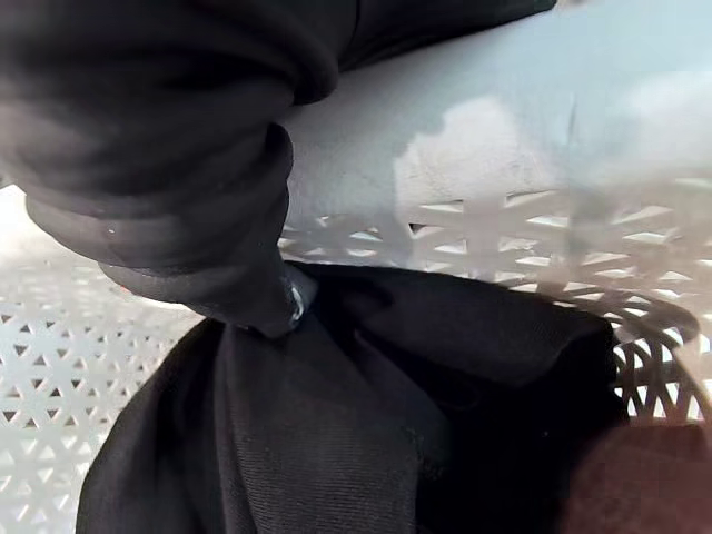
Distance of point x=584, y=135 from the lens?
Around 61 millimetres
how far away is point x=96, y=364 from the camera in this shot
Around 183 millimetres
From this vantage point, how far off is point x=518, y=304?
Around 103 millimetres
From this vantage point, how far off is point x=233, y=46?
Around 40 millimetres
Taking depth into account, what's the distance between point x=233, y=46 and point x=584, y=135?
Around 60 millimetres
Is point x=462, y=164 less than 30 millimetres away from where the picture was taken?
Nope
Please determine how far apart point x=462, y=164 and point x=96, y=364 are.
Around 209 millimetres
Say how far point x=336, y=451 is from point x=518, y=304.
Around 68 millimetres
